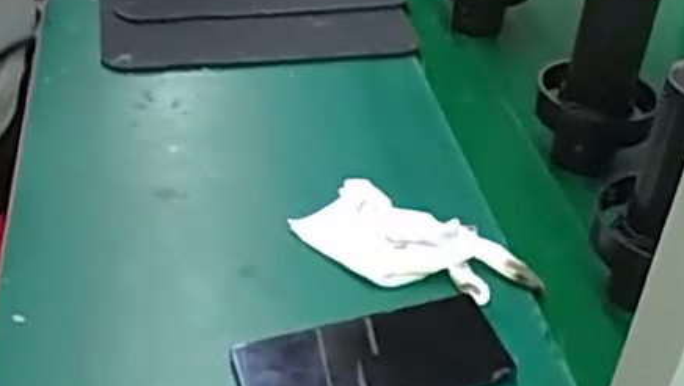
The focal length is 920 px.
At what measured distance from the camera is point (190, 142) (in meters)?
0.727

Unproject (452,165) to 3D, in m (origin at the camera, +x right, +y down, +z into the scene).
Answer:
(0.087, -0.021, 0.715)

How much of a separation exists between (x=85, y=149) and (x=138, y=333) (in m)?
0.193

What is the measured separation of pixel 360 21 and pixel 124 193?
336mm

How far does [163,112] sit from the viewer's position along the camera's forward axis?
2.481ft

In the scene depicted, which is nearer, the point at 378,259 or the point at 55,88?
the point at 378,259

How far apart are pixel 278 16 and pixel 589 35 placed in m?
0.312

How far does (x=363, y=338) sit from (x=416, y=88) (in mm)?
300

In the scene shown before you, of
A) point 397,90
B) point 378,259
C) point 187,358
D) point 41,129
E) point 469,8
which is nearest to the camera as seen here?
point 187,358

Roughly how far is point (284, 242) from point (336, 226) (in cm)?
3.8

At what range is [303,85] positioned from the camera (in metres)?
0.787

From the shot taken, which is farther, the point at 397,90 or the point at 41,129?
the point at 397,90

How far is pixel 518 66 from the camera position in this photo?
2.982 feet

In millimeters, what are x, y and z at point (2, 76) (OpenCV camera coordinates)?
(-366, -127, 1003)

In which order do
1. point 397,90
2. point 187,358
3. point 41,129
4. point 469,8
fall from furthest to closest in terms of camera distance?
point 469,8
point 397,90
point 41,129
point 187,358

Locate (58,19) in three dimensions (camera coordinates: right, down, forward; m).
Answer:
(-0.261, -0.160, 0.853)

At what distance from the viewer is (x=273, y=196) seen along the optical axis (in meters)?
0.672

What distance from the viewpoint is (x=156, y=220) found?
65.1cm

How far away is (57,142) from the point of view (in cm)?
71.2

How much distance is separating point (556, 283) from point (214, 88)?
0.329 m

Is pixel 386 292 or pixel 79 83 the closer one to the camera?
pixel 386 292

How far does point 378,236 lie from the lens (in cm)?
63.9

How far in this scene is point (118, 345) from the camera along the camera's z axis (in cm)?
57.0
